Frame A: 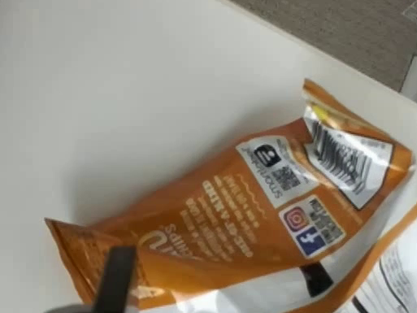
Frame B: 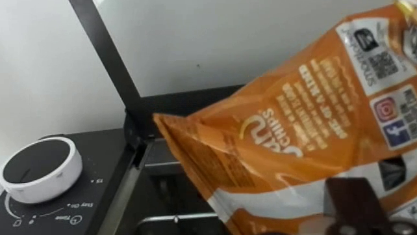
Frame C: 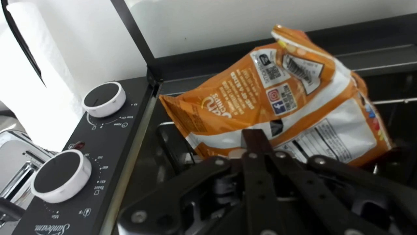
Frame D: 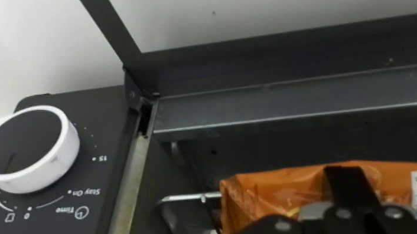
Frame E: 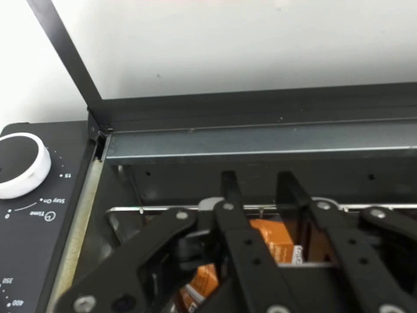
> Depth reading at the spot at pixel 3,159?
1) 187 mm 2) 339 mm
1)
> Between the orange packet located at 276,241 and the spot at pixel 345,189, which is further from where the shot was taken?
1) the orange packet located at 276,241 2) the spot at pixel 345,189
2)
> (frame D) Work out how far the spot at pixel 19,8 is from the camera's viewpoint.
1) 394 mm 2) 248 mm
2)
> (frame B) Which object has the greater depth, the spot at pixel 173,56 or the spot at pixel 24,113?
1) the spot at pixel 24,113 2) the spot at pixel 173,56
1)
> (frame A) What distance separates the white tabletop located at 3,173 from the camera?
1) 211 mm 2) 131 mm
1)
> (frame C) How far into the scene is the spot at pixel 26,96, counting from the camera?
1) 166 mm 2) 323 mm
2)
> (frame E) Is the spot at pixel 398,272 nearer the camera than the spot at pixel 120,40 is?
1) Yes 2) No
1)
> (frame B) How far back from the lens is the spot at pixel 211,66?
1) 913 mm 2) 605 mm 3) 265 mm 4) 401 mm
3)
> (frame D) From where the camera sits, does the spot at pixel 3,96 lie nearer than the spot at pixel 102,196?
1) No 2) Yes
1)
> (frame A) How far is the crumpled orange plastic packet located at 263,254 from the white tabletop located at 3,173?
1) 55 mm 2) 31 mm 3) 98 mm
3)
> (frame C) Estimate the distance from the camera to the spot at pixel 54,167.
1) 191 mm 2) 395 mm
1)
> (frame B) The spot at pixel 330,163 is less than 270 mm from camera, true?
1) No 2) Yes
2)
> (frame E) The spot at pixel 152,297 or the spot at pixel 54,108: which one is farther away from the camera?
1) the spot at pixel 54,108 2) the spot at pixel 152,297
1)
